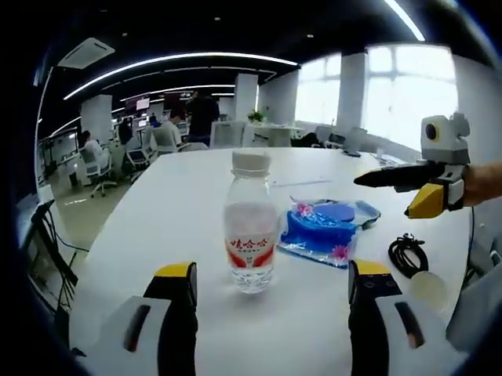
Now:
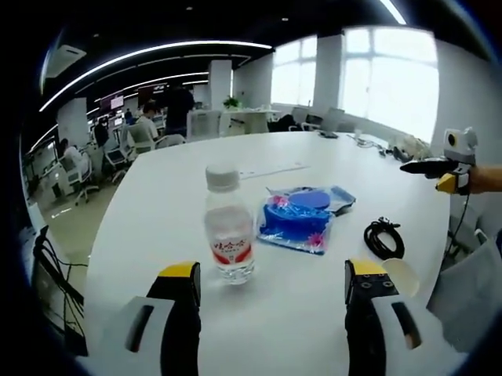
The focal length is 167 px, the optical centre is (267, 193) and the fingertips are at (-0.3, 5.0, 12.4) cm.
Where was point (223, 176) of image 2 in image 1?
[252, 158]
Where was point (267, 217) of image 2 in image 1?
[290, 224]
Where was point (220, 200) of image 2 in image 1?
[243, 193]
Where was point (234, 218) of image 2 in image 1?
[258, 213]
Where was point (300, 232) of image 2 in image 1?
[323, 243]
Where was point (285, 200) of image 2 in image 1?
[309, 210]
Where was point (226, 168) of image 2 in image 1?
[256, 151]
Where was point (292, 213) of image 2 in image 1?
[316, 223]
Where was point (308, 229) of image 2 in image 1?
[333, 240]
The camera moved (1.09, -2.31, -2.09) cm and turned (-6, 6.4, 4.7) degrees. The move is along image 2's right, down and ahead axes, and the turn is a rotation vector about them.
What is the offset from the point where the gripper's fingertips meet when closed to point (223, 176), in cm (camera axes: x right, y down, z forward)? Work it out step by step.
Match in image 1: (252, 158)
Lens distortion: small
Without the rotation = (252, 158) rotated by (6, -6.4, -4.7) degrees = (229, 141)
Parallax in y = 141 - 176 = -35 px
Pixels from centre = 141 - 193 = -52 px
Depth = (focal length * move down - pixels from centre * move ahead) / parallax = (167 * (-2.31) - (-52) * (-2.09)) / (-35) = (-385.77 - 108.68) / (-35) = -494.45 / (-35) = 14.1 cm
Right of the camera ~ -3.9 cm
Down from the camera ~ -1.4 cm
Offset = (right, down, depth) - fingertips = (-3.9, -1.4, 14.1) - (-0.3, 5.0, 12.4) = (-3.6, -6.4, 1.7) cm
Would the fingertips close on that exact spot? no
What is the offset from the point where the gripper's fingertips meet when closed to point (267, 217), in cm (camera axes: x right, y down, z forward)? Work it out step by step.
Match in image 1: (290, 224)
Lens distortion: small
Without the rotation = (290, 224) rotated by (6, -6.4, -4.7) degrees = (273, 205)
Parallax in y = 205 - 217 = -12 px
Pixels from centre = 205 - 193 = 12 px
Depth = (focal length * move down - pixels from centre * move ahead) / parallax = (167 * (-2.31) - 12 * (-2.09)) / (-12) = (-385.77 - (-25.08)) / (-12) = -360.69 / (-12) = 30.1 cm
Right of the camera = (x - centre x) * depth / focal length = (267 - 267) * 30.1 / 167 = 0.0 cm
Down from the camera = (y - centre y) * depth / focal length = (217 - 193) * 30.1 / 167 = 4.3 cm
Offset = (right, down, depth) - fingertips = (0.0, 4.3, 30.1) - (-0.3, 5.0, 12.4) = (0.3, -0.7, 17.7) cm
Would the fingertips close on that exact spot? no
